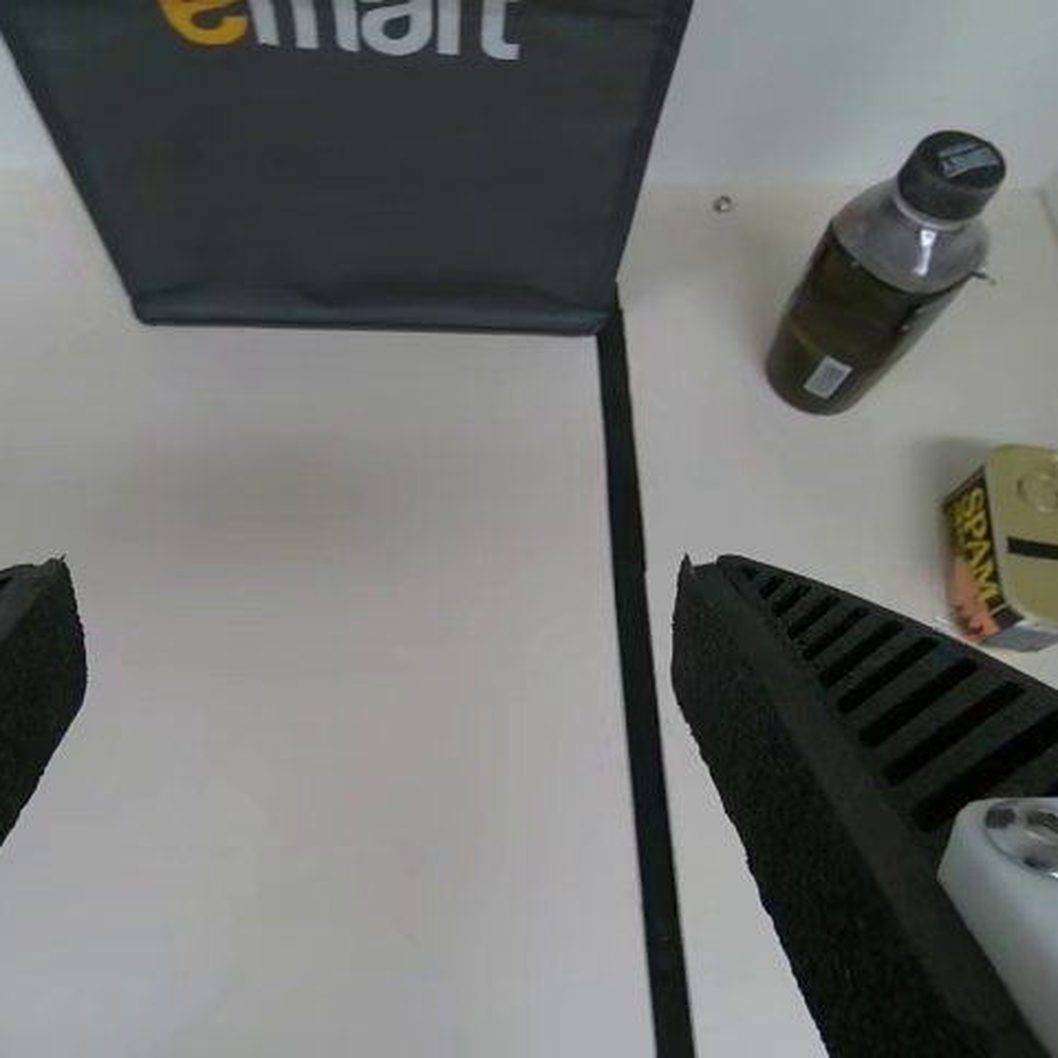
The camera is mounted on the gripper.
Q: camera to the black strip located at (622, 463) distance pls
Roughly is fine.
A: Roughly 20 in from the viewpoint.
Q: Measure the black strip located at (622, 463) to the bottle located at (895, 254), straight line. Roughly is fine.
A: It comes to 7 in.
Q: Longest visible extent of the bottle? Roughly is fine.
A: It's 6 in long.
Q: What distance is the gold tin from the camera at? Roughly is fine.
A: Looks like 17 in.
